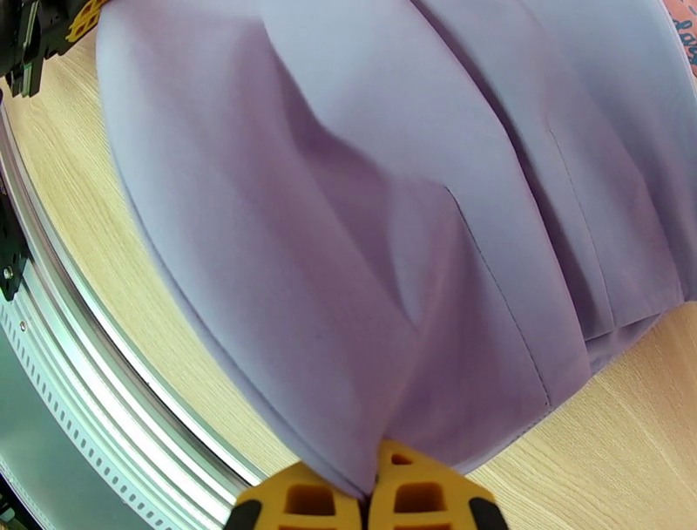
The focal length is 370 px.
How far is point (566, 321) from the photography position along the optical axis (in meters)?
0.160

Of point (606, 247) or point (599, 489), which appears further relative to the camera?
point (599, 489)

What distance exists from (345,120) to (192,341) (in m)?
0.147

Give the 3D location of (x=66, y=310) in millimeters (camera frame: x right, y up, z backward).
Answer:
(-225, -28, -208)

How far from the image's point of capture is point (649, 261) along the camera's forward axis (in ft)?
0.516

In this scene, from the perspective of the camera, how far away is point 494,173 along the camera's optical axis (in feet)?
0.505

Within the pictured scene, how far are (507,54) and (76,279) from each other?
30.8 centimetres

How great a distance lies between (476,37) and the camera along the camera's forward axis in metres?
0.149

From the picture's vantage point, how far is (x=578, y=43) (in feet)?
0.469

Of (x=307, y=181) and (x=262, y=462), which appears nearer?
(x=307, y=181)

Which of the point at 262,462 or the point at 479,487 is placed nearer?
the point at 479,487

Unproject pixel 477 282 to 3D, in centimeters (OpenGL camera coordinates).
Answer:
(5.2, -0.4, -15.8)

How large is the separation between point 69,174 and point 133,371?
5.97 inches

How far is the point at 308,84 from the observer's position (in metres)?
0.157

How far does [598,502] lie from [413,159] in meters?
0.277

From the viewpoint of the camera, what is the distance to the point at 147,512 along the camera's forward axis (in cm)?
22.4

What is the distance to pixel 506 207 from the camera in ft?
0.508

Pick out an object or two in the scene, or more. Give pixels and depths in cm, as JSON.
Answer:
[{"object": "metal rail", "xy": [78, 349], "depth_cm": 21.1}]
